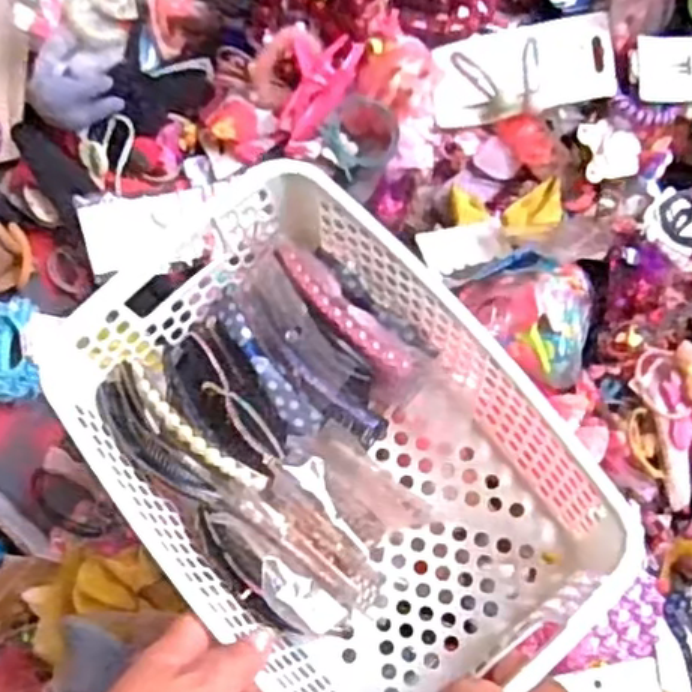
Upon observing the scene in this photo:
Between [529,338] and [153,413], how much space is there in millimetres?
251

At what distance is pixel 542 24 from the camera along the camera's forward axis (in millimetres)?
696

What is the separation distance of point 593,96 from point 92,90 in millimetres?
366

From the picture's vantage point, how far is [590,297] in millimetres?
638

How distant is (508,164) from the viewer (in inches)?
26.67

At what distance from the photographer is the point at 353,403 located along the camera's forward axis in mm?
524

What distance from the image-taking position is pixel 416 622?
1.693 feet

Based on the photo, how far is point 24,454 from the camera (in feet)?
2.366

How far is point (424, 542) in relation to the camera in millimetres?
529

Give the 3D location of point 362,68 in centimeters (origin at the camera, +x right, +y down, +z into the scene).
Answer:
(1.3, -20.1, 70.4)

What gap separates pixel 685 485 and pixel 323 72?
0.386m

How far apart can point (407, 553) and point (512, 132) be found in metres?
0.329

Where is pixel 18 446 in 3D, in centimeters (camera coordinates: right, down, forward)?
(-26.0, 8.3, 72.0)

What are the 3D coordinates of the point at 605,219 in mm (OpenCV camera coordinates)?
(194, -91, 686)

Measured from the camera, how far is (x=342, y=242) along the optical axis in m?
0.553

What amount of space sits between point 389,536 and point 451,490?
1.83 inches

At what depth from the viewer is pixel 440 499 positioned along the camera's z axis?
53.6cm

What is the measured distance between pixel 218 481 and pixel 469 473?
0.492 feet
